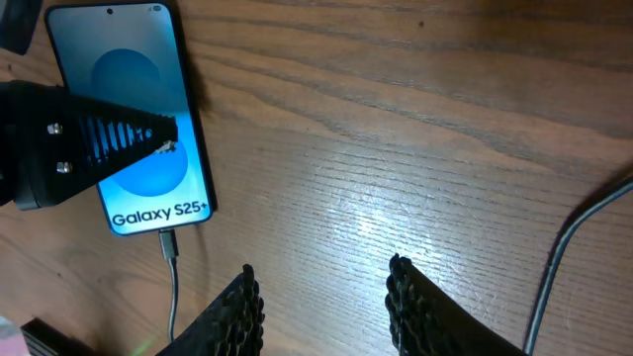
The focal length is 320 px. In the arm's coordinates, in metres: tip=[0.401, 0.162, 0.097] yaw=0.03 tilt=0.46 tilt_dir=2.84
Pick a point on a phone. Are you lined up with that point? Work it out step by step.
Phone: pixel (117, 41)
Where the gripper would land: (392, 189)
Error right in the image ≈ -0.176 m
Error up in the image ≈ 0.086 m
Image right, in the arm's axes = (cos(yaw), sin(yaw)) = (cos(0.03), sin(0.03)) = (1.000, 0.030)
Image up, in the arm's axes = (-sin(yaw), cos(yaw)) = (-0.030, 1.000)
Move = error right × image right + error up × image up = -0.176 × (1.000, 0.030) + 0.086 × (-0.030, 1.000) = (-0.179, 0.081) m
Goal = tip + move = (0.401, 0.162) + (-0.179, 0.081) = (0.222, 0.243) m
Length of the move = √((-0.179)² + 0.081²) = 0.196 m
Lined up (within 0.02 m)? 0.196 ≥ 0.02, so no
